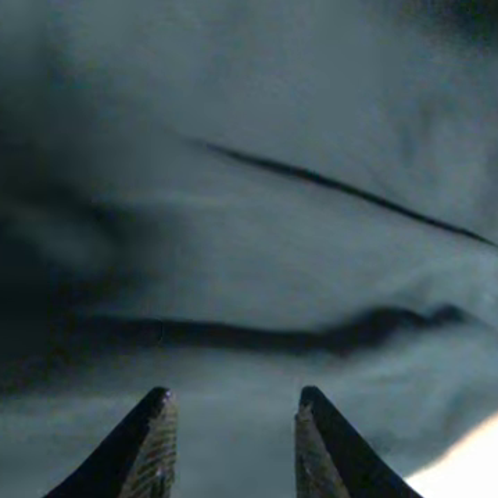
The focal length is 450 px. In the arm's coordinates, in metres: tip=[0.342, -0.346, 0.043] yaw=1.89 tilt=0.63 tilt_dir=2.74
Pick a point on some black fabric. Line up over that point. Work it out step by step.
Black fabric: at (222, 200)
Going straight down, the gripper lands at: (156, 358)
Error right in the image ~ 0.022 m
Error up in the image ~ 0.050 m
Image right, in the arm's axes = (cos(yaw), sin(yaw)) = (cos(1.89), sin(1.89)) = (-0.314, 0.949)
Image up, in the arm's axes = (-sin(yaw), cos(yaw)) = (-0.949, -0.314)
Move = error right * image right + error up * image up = 0.022 * (-0.314, 0.949) + 0.050 * (-0.949, -0.314) = (-0.054, 0.005) m
Target = tip + move = (0.342, -0.346) + (-0.054, 0.005) = (0.288, -0.341) m
Distance to move = sqrt((-0.054)**2 + 0.005**2) = 0.054 m
Lined up already (within 0.02 m)? 0.054 >= 0.02, so no
